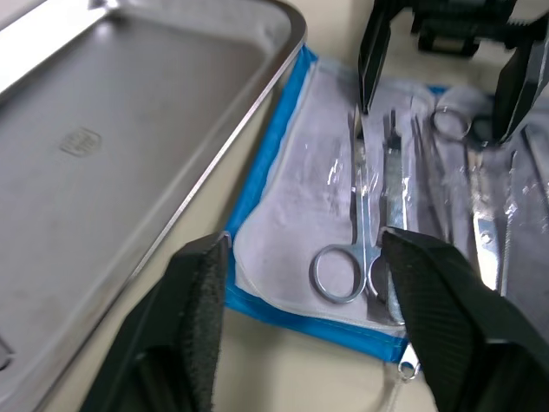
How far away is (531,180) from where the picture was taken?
0.566 feet

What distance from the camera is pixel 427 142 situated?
185 mm

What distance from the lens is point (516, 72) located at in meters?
0.183

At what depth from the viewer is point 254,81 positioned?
0.226 meters

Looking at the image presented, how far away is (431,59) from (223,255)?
21.7 centimetres

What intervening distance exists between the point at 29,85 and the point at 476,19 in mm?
313

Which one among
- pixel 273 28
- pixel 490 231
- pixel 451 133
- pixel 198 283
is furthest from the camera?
pixel 273 28

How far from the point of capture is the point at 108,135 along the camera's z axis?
0.217m

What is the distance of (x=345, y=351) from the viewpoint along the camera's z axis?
0.449ft

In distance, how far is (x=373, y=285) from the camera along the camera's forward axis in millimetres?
143

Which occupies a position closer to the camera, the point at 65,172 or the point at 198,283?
the point at 198,283

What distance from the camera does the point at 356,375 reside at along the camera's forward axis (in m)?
0.133

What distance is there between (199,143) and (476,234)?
15.2cm

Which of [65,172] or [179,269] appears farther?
[65,172]

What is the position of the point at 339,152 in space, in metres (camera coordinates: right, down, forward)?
(0.035, -0.029, 0.185)

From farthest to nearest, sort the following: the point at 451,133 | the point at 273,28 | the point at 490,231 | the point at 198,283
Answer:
the point at 273,28
the point at 451,133
the point at 490,231
the point at 198,283

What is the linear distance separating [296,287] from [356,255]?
1.25 inches

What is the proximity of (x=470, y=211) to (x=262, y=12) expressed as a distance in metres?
0.199

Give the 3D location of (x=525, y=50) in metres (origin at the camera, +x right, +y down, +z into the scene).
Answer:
(0.136, -0.084, 0.183)

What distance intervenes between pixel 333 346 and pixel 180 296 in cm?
9.4

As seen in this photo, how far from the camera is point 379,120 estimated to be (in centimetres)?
19.6

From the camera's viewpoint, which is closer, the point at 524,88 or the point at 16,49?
the point at 524,88

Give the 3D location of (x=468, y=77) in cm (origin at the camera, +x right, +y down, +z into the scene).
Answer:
(12.6, -8.3, 21.9)
